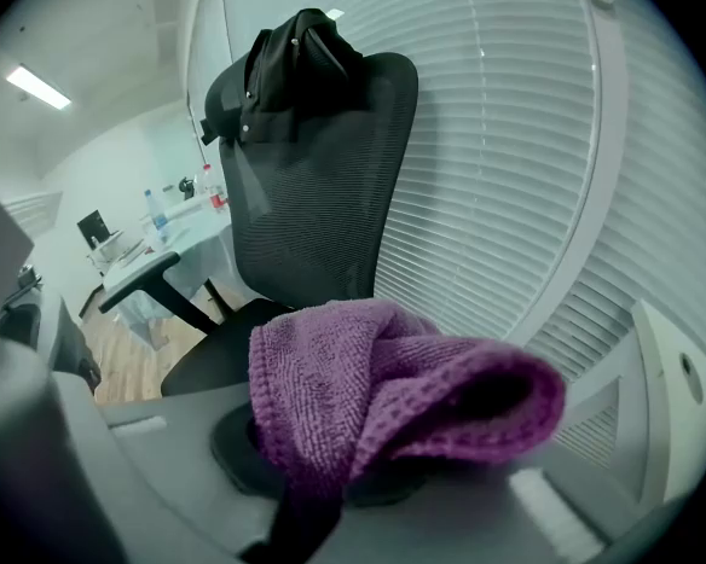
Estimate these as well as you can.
The real-world distance between pixel <266, 201> and the black office chair located at <316, 169> is approximately 15.4cm.
In the comparison between pixel <383, 184> and pixel <261, 239>, the closer to the camera is pixel <383, 184>.
Pixel <261, 239> and pixel <370, 192> are 29.9cm apart.
The depth of the black office chair located at <316, 169> is 29.7cm.
The estimated depth of pixel <270, 292> from the camera is 51.4cm.
